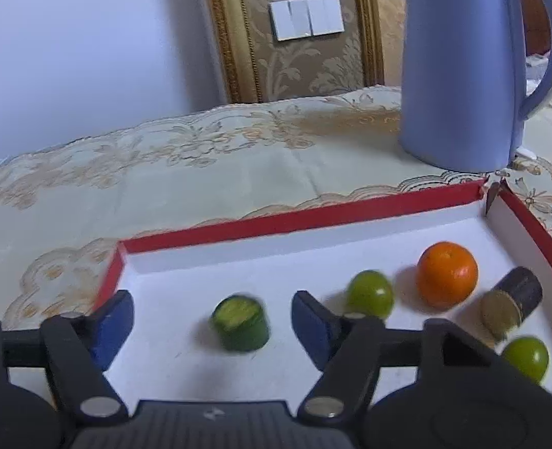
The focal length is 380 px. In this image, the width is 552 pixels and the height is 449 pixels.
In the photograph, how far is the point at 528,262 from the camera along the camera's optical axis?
248 mm

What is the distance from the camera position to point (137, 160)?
476mm

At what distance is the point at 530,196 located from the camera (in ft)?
1.06

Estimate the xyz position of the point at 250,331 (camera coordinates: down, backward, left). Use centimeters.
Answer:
(6.2, -21.7, 1.3)

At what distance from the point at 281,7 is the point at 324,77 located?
20.2 cm

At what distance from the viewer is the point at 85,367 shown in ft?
0.23

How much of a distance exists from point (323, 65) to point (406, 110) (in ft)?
1.68

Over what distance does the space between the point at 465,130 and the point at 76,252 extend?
405mm

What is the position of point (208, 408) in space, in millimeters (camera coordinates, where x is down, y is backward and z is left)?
(33, -62, 11)

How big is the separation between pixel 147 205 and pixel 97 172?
0.14 metres

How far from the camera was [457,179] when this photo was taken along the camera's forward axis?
36.5cm

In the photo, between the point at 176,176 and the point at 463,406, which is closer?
the point at 463,406

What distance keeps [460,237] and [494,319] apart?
9.5 centimetres

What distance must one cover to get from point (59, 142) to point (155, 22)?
1.225 feet

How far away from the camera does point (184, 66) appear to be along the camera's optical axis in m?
0.83

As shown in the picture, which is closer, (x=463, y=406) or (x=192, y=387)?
(x=463, y=406)

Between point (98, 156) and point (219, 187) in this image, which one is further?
point (98, 156)

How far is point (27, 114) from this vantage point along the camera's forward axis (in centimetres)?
74.3

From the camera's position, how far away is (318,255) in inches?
11.57

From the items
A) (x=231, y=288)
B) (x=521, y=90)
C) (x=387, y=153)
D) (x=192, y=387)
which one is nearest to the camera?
(x=192, y=387)

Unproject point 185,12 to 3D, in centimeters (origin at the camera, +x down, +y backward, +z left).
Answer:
(-48.5, -76.3, 19.4)

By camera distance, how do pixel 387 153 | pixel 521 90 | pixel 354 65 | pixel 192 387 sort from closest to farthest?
pixel 192 387 → pixel 521 90 → pixel 387 153 → pixel 354 65

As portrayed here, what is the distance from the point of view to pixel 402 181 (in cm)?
37.4
